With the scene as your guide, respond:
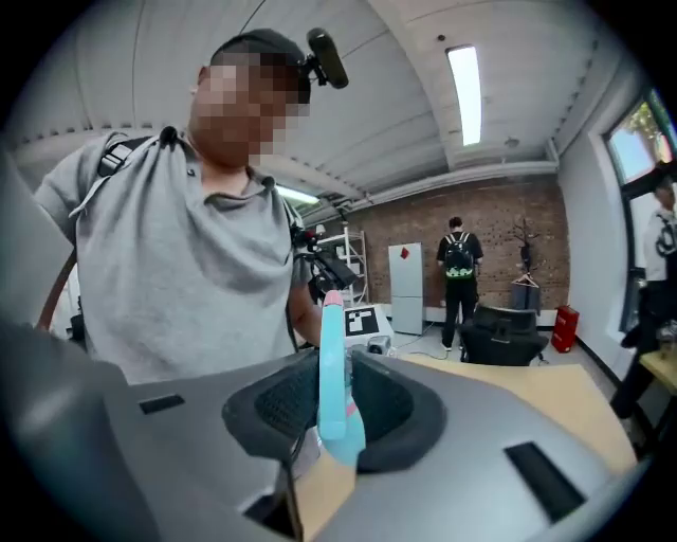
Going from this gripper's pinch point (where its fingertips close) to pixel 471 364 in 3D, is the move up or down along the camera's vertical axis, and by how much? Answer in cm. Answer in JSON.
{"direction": "down", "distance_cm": 39.9}

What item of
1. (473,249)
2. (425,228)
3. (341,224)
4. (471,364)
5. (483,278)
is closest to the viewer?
(471,364)

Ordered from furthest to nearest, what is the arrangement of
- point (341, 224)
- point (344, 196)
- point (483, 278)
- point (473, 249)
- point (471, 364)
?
1. point (341, 224)
2. point (344, 196)
3. point (483, 278)
4. point (473, 249)
5. point (471, 364)

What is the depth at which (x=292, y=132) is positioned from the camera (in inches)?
57.47

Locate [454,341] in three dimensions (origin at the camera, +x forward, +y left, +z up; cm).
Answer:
(190.8, -167.8, -97.7)

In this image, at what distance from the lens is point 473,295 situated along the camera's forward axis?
5.102ft

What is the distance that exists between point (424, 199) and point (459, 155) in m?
0.95

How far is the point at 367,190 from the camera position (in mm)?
3216

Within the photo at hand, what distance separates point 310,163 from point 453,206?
2416mm

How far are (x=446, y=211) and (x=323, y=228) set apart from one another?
8.011 feet

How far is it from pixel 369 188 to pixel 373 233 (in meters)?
0.97

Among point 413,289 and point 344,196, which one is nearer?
point 413,289

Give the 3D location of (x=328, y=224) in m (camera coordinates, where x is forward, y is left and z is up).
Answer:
(4.053, 0.248, 1.268)

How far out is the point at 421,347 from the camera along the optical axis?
1.97 meters

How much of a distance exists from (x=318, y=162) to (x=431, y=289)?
2810 mm

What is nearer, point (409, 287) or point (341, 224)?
point (409, 287)

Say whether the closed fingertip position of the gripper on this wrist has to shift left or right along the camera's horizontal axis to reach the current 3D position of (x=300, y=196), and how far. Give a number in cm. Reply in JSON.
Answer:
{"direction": "left", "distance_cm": 59.7}

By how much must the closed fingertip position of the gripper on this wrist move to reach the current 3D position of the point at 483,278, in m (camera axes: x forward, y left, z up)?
(1.922, -2.336, -0.031)

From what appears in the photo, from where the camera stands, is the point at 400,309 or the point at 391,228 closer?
the point at 400,309

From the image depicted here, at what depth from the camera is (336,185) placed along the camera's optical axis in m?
2.69

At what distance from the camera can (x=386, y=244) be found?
3.10 meters

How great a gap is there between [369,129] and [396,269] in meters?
1.96

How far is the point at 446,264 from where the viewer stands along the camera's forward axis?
163.4 cm

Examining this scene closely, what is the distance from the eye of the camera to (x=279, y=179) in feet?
8.00

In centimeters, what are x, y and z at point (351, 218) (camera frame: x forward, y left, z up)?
(358.6, -31.9, 127.7)

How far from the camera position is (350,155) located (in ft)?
6.56

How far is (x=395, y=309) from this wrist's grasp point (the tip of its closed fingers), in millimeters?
2630
